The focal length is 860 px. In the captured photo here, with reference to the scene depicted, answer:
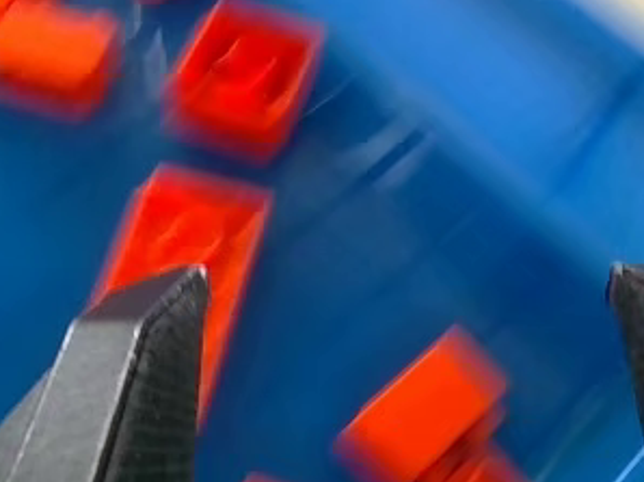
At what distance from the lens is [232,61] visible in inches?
9.38

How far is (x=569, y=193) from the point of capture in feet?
0.765

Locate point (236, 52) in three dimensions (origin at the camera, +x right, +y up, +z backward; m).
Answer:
(-0.024, 0.053, -0.239)

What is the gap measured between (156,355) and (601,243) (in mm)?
175

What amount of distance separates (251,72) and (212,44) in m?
0.013

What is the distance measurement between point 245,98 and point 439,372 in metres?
0.091

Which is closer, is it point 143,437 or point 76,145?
point 143,437

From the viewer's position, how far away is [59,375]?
7.1 centimetres

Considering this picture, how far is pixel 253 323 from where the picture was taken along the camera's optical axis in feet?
0.682

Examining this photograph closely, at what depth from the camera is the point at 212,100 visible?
0.756 ft

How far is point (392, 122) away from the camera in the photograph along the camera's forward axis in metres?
0.241

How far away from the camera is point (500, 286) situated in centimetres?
22.1

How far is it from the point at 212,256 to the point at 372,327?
0.141 feet

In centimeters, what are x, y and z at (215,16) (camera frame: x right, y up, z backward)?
(-3.0, 6.3, -23.8)

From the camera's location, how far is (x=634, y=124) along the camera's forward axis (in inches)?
9.64

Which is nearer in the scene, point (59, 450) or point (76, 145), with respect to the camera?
point (59, 450)

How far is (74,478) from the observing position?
6.2cm

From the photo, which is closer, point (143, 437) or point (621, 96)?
point (143, 437)

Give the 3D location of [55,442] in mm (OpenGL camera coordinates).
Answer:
(-21, -16, -65)

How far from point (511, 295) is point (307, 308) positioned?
5.2cm

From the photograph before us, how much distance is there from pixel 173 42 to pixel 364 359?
11.0cm
